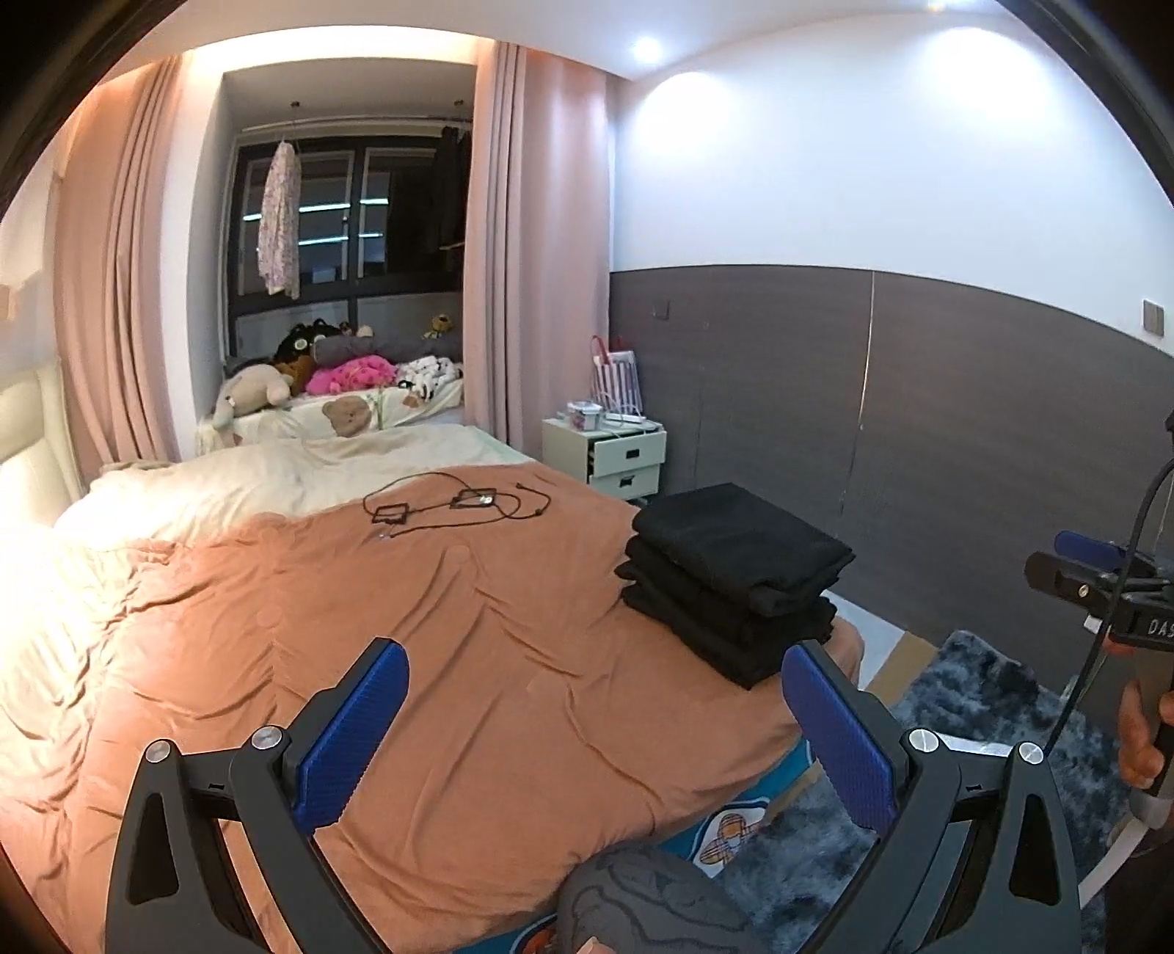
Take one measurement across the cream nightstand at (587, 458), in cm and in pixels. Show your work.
True span: about 52.0 cm
Endpoints: (543, 457), (663, 461)
Span in pixels = sqrt((663 - 543)^2 + (461 - 457)^2) = 120 px
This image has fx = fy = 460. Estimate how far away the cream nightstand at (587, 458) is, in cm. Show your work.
Distance = focal length * true span / span in pixels = 460 * 52.0 / 120 = 199.3 cm
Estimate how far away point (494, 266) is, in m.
1.63
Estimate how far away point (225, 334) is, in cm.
165.8
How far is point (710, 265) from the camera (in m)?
1.58
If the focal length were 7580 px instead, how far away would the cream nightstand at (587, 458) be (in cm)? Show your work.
Distance = focal length * true span / span in pixels = 7580 * 52.0 / 120 = 3284.7 cm
